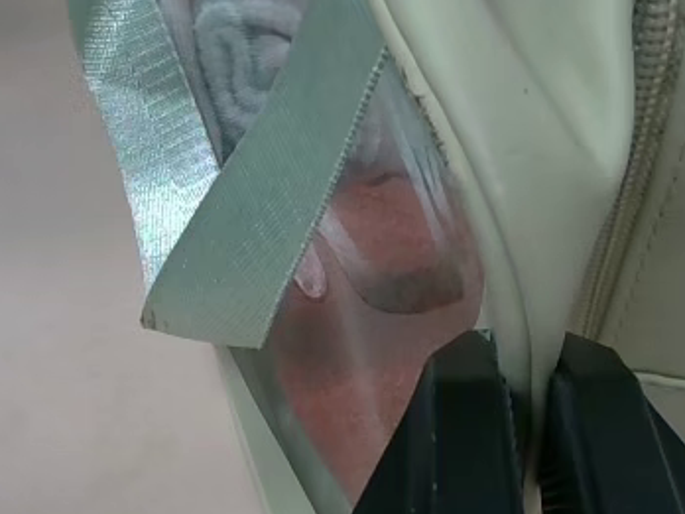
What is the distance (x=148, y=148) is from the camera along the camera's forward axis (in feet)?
0.579

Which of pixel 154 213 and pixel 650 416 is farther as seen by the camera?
pixel 154 213

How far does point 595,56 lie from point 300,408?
0.399ft

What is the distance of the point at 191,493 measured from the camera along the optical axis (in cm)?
19.7

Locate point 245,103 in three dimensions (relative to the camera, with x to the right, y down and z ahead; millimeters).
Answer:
(-22, -35, 182)

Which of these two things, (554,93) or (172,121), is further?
(172,121)

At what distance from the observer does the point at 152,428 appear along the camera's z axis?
20.7 cm

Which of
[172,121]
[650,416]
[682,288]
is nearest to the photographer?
[650,416]

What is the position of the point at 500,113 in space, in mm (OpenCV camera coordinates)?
(17, -16, 84)

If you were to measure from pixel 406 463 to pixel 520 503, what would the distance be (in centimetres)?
1.2

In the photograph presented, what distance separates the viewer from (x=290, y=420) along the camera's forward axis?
0.623 ft

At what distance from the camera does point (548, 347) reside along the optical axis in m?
0.083

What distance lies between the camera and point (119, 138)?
0.593 ft

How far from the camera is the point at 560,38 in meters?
0.089

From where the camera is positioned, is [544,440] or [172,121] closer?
[544,440]

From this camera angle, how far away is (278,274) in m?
0.130

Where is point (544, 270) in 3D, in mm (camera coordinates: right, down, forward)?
(22, 2, 83)

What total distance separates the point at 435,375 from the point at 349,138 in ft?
0.139

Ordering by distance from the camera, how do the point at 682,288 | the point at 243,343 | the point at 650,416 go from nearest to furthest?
1. the point at 650,416
2. the point at 682,288
3. the point at 243,343

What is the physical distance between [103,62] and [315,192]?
9.9 cm

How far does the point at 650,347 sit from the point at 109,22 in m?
0.145

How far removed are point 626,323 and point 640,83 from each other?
0.131 feet

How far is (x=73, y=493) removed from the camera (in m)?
0.196
